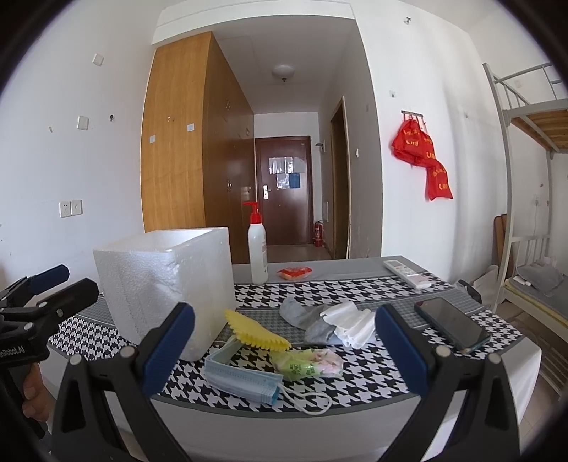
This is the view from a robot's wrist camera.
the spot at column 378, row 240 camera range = 1.5m.
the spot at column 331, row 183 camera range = 3.0m.
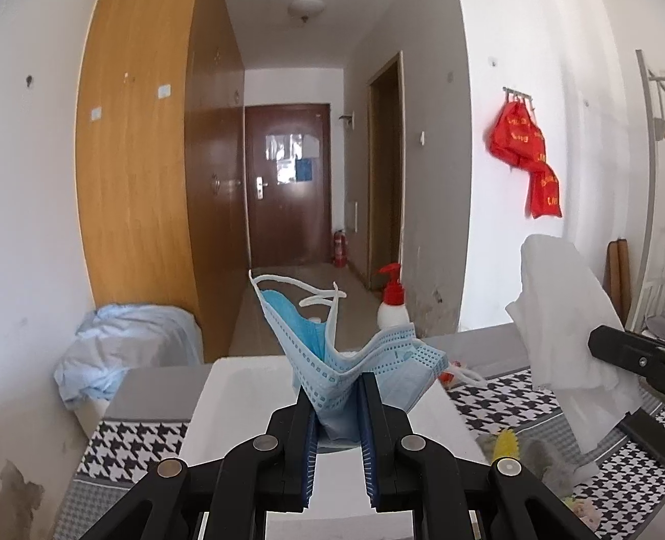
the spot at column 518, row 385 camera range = 0.4m.
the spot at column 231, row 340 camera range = 2.1m.
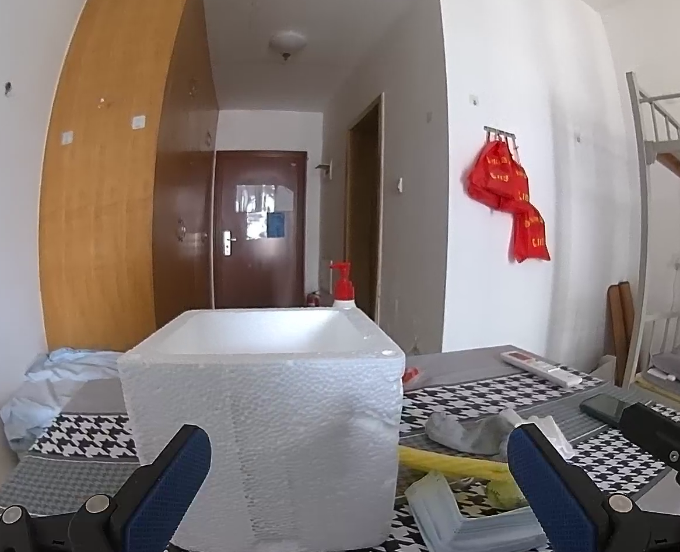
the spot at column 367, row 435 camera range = 0.2m.
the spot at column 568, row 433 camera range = 0.4m.
